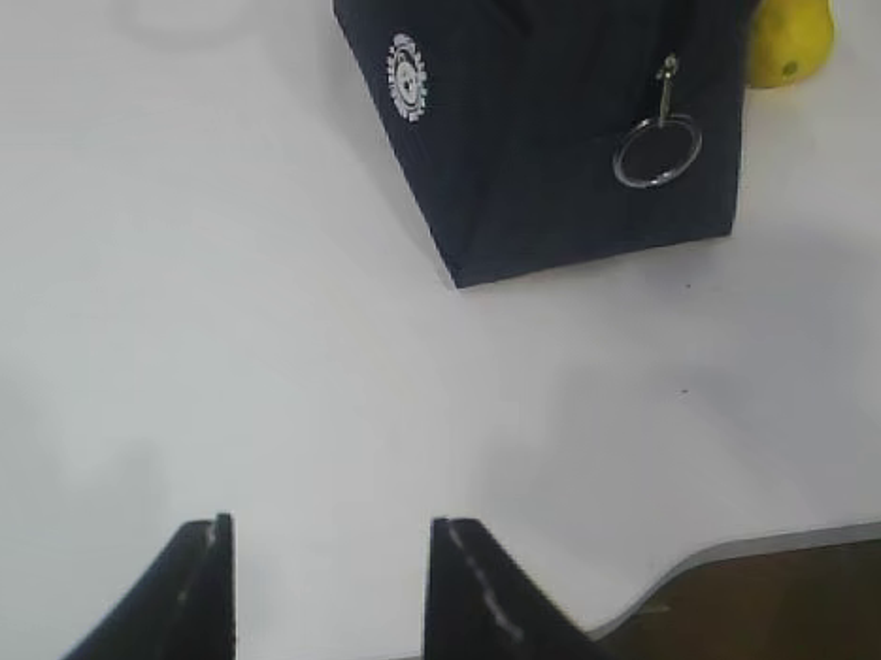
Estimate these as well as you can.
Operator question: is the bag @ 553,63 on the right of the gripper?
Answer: Yes
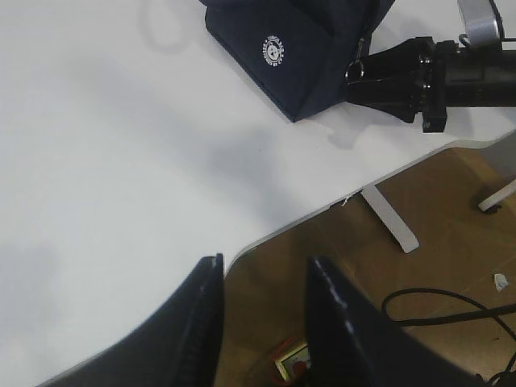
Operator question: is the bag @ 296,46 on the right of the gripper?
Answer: Yes
